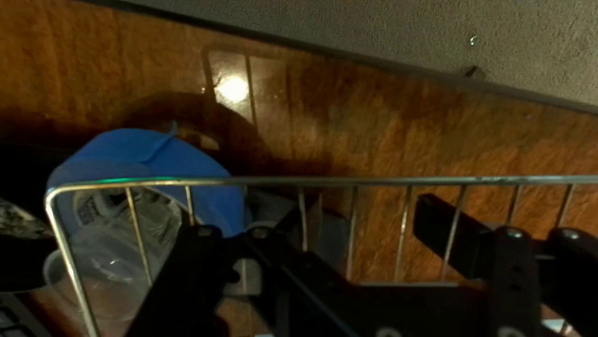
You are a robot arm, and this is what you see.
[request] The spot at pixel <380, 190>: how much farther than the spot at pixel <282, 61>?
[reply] 1.2 inches
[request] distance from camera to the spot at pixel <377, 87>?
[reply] 7.0 inches
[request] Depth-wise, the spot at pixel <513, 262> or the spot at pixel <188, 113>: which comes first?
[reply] The spot at pixel <513, 262>
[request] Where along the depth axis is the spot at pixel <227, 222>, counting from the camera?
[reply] 7.1 inches
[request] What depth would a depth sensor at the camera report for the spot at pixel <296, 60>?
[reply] 6.9 inches
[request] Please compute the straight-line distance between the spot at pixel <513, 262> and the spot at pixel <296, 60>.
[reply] 5.1 inches
